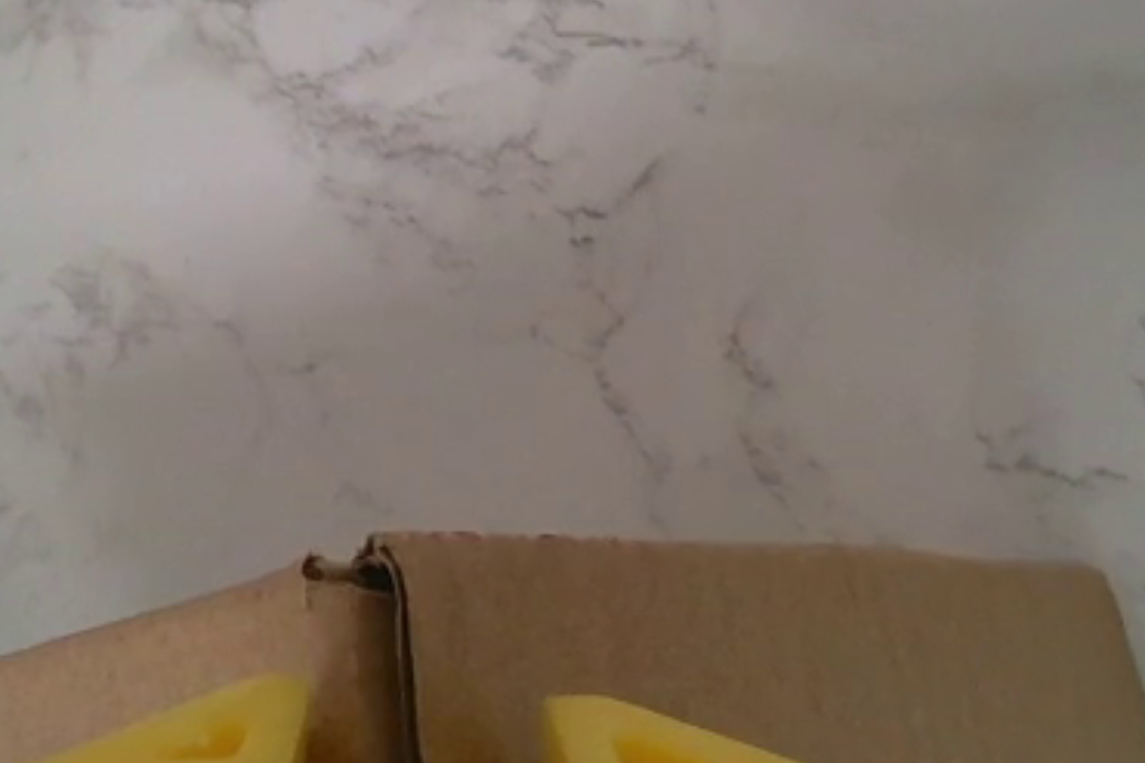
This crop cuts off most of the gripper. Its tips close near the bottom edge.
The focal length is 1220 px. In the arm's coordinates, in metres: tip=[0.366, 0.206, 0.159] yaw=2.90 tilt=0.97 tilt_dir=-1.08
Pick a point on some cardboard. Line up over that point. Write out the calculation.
Cardboard: at (964, 687)
Going straight down, the gripper lands at: (439, 751)
Gap right in the picture ≈ 0.004 m
Gap up in the picture ≈ -0.001 m
Picture right, in the arm's axes = (cos(yaw), sin(yaw)) = (cos(2.90), sin(2.90)) = (-0.971, 0.239)
Picture up, in the arm's axes = (-sin(yaw), cos(yaw)) = (-0.239, -0.971)
Move = gap right × picture right + gap up × picture up = 0.004 × (-0.971, 0.239) + (-0.001) × (-0.239, -0.971) = (-0.004, 0.002) m
Target = tip + move = (0.366, 0.206) + (-0.004, 0.002) = (0.362, 0.208) m
Length of the move = √((-0.004)² + 0.002²) = 0.004 m
Lined up before moving (within 0.02 m)? 0.004 < 0.02, so yes
